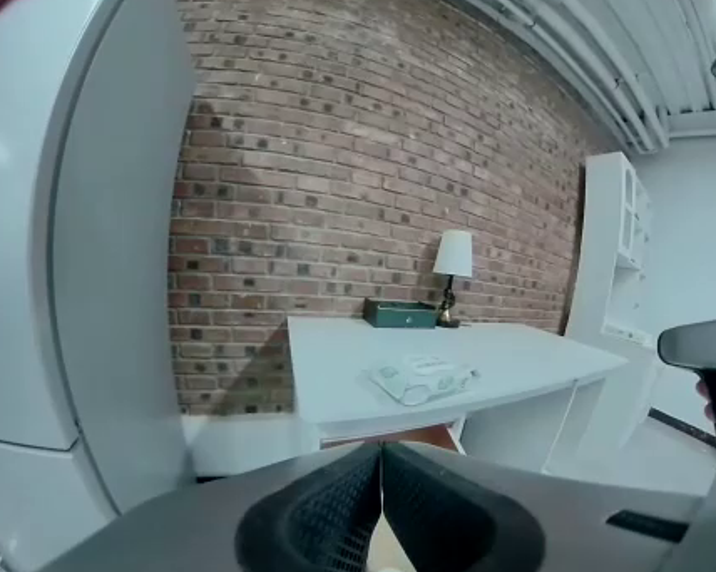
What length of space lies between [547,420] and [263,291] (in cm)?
116.6

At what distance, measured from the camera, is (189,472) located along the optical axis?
29.36 inches

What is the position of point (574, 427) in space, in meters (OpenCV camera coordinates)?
(1.002, 0.632, 0.812)

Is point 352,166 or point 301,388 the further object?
point 352,166

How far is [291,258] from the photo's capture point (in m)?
0.91

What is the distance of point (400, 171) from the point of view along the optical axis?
3.283ft

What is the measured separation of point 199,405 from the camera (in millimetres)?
847

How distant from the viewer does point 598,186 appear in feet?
4.26

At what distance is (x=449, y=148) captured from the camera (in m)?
1.06

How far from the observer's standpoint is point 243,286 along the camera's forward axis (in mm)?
863

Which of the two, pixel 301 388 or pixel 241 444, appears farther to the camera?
pixel 241 444

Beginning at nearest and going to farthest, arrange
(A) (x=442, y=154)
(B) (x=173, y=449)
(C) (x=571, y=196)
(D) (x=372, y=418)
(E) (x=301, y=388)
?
(D) (x=372, y=418) < (E) (x=301, y=388) < (B) (x=173, y=449) < (A) (x=442, y=154) < (C) (x=571, y=196)

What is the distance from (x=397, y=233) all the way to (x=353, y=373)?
694mm

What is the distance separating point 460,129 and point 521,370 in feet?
3.62

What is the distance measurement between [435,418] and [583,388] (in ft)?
3.13

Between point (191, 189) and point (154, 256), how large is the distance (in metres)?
0.28

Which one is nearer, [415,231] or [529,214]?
[415,231]

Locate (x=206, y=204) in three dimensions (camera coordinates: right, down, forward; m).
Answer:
(-0.511, -0.283, 0.795)

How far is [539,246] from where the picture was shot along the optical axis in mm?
1339

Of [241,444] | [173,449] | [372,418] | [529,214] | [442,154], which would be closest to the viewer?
[372,418]

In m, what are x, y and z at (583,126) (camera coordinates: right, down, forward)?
(1.733, -1.357, 1.432)

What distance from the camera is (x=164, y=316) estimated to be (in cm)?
70.7

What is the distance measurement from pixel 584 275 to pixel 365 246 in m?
1.56
